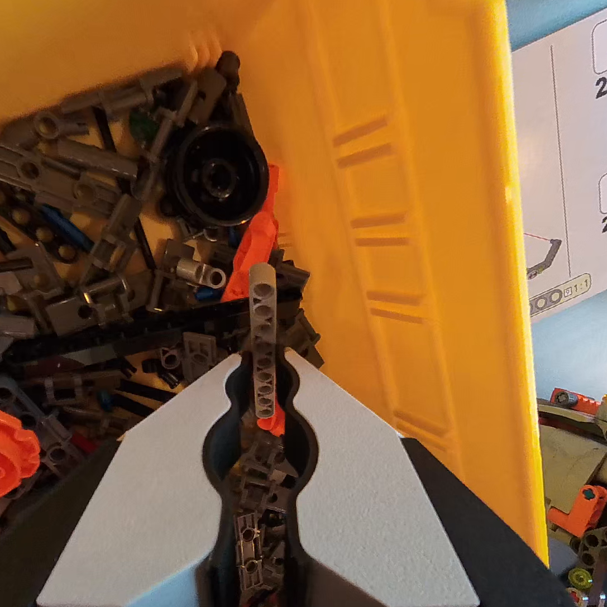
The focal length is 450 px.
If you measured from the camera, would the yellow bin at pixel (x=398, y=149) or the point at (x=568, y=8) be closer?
The yellow bin at pixel (x=398, y=149).
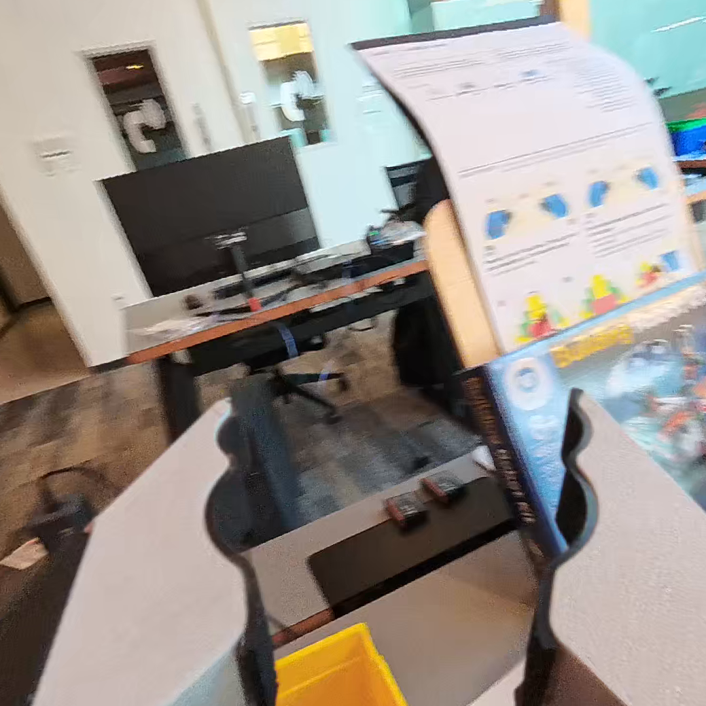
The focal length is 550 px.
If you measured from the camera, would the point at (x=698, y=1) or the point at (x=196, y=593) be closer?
The point at (x=196, y=593).
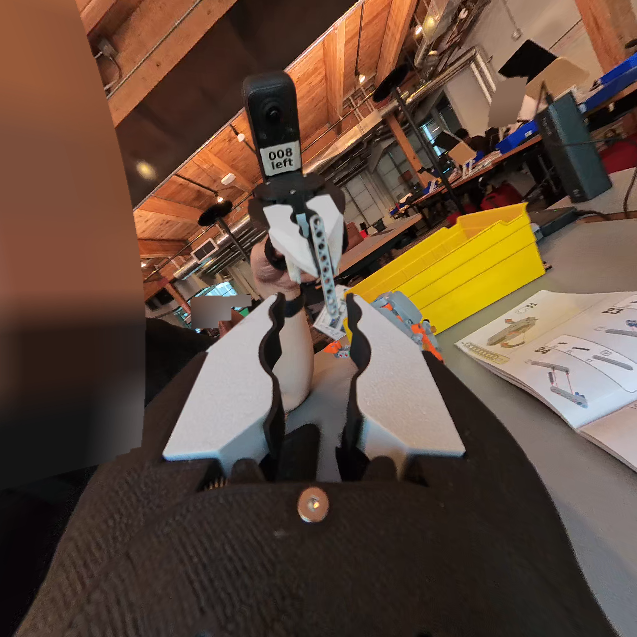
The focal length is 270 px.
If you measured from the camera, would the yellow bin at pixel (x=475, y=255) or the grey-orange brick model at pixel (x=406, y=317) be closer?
The grey-orange brick model.
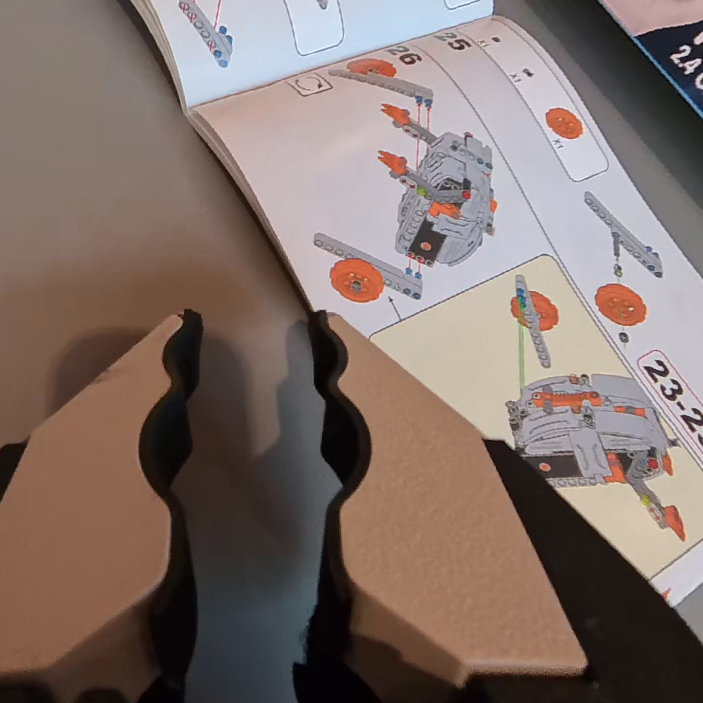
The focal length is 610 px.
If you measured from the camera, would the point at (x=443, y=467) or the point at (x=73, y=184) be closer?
The point at (x=443, y=467).
